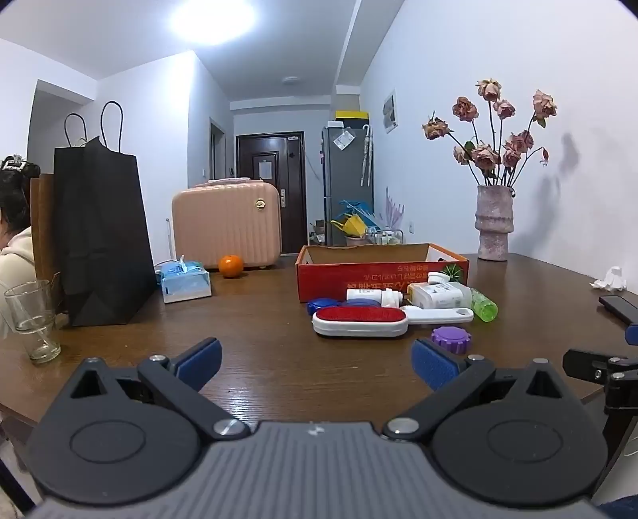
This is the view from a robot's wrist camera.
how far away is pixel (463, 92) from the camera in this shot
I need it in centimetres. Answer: 114.6 centimetres
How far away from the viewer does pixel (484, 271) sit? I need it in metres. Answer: 0.696 metres
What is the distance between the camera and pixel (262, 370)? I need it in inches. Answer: 12.2 inches
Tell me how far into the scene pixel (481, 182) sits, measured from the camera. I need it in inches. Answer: 47.0 inches
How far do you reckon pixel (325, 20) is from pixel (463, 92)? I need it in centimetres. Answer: 183.8 centimetres
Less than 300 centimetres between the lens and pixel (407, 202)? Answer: Yes
